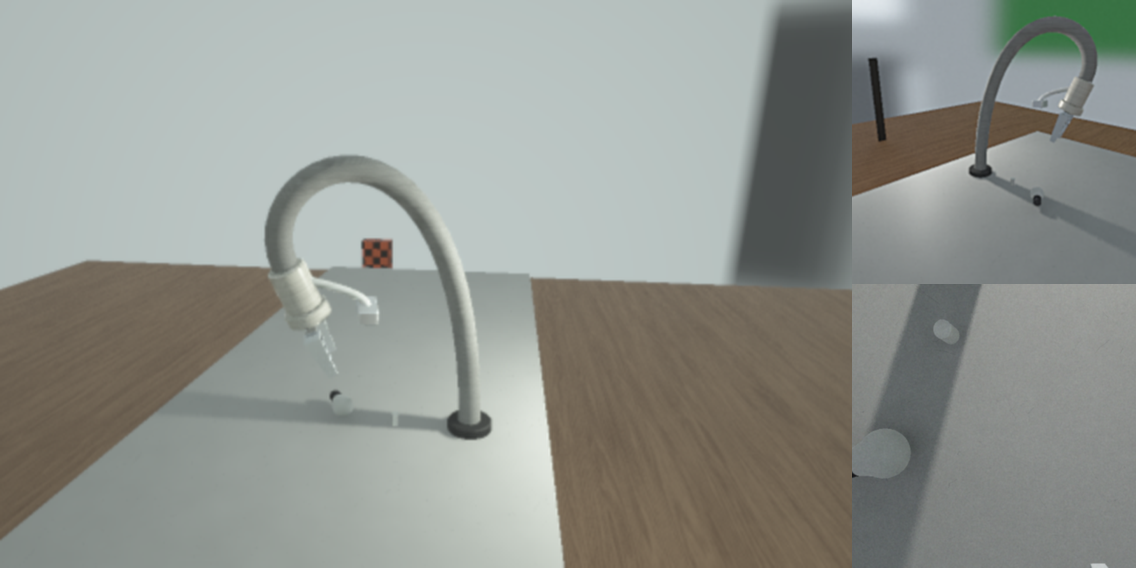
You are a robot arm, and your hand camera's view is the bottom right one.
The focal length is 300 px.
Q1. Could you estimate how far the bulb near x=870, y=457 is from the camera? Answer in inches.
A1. Around 9.4 inches.

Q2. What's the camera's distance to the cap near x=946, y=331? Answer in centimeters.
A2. It's roughly 23.9 centimeters from the lens.

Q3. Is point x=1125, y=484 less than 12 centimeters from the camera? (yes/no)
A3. no

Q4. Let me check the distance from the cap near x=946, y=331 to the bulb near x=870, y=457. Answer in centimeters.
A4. It comes to 11.9 centimeters.

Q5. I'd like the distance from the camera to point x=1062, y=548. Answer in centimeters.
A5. That's 26.8 centimeters.

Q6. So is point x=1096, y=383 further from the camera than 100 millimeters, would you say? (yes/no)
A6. yes

